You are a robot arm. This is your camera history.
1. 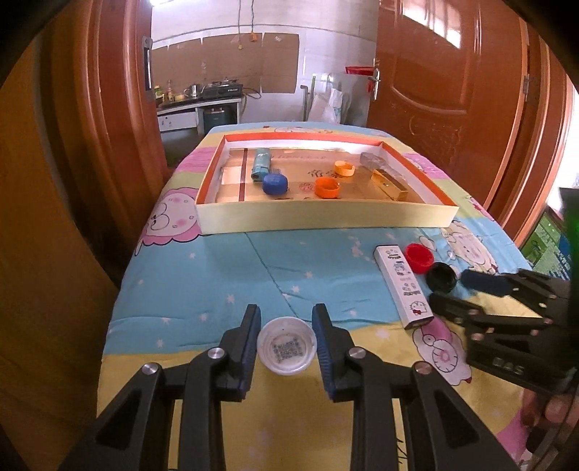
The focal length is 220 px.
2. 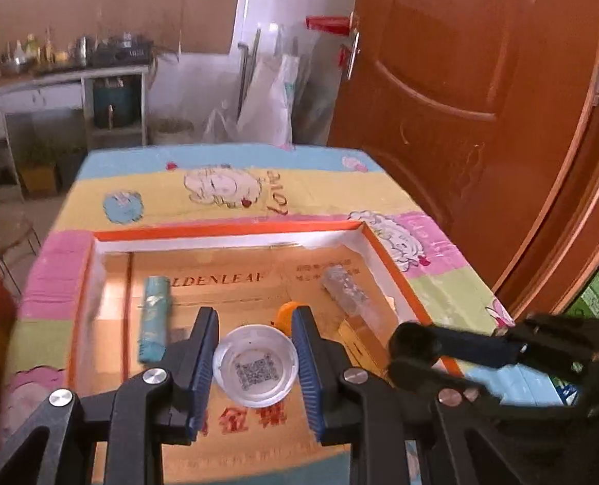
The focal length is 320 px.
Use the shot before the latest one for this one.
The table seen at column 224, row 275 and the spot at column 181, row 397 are 10.9 centimetres apart.
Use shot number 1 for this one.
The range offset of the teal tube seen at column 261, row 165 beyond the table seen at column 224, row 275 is 10.5 centimetres.
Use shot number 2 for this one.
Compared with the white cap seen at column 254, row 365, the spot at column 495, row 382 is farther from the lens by 15.0 centimetres.
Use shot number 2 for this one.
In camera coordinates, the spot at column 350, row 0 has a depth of 177.7 centimetres.
